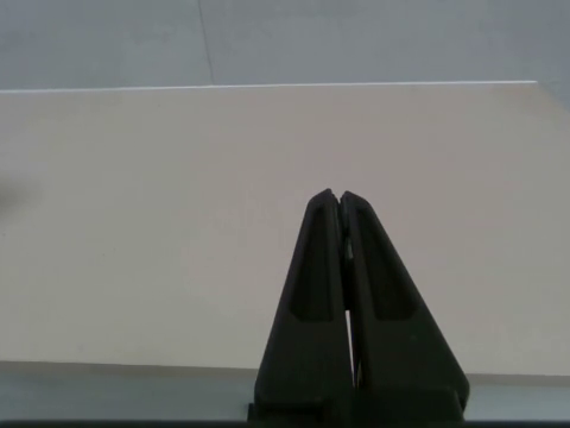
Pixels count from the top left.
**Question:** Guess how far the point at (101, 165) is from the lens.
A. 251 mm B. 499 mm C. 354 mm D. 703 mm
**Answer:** B. 499 mm

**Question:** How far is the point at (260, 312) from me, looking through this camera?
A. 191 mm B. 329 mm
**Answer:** B. 329 mm

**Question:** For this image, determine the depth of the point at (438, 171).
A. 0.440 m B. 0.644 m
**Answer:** A. 0.440 m

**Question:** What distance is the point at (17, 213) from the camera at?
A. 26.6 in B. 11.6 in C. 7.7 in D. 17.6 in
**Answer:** D. 17.6 in

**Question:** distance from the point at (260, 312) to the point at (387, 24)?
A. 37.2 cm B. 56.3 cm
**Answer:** B. 56.3 cm

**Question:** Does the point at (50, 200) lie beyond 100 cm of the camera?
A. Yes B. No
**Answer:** B. No

